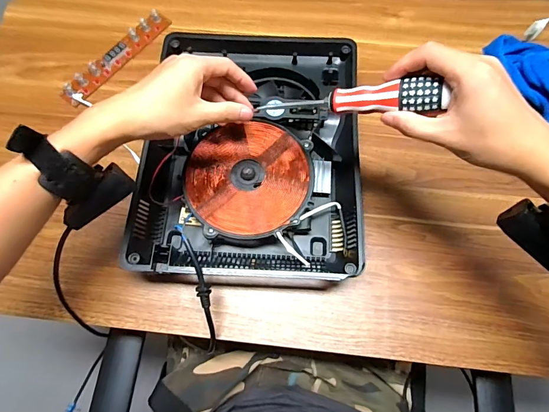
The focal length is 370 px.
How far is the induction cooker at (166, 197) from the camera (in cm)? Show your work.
Endpoints: (242, 36), (242, 284)
True span ~ 33.0 cm
Span in pixels = 284 - 36 = 248 px
Distance from the camera = focal length * true span / span in pixels = 370 * 33.0 / 248 = 49.2 cm
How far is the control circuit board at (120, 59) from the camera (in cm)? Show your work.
Endpoints: (65, 100), (162, 15)
True span ~ 20.2 cm
Span in pixels = sqrt((162 - 65)**2 + (100 - 15)**2) = 129 px
Distance from the camera = focal length * true span / span in pixels = 370 * 20.2 / 129 = 57.9 cm
